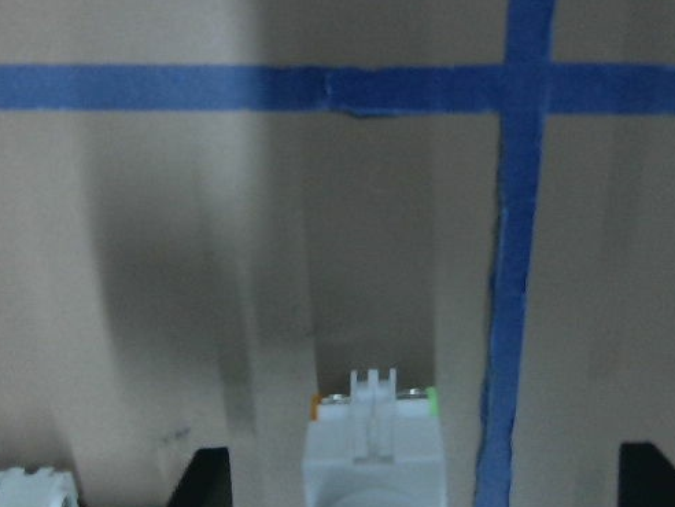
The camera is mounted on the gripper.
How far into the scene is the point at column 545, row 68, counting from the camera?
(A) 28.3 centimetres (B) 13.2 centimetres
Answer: (B)
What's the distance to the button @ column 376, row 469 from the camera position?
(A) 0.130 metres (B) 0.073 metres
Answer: (A)
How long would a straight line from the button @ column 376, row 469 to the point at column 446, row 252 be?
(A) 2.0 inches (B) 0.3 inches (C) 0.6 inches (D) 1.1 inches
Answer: (A)
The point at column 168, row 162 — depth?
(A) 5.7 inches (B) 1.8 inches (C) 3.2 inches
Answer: (A)
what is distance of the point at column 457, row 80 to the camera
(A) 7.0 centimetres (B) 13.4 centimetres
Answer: (B)
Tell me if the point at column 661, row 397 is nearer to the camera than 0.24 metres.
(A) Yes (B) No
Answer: (A)
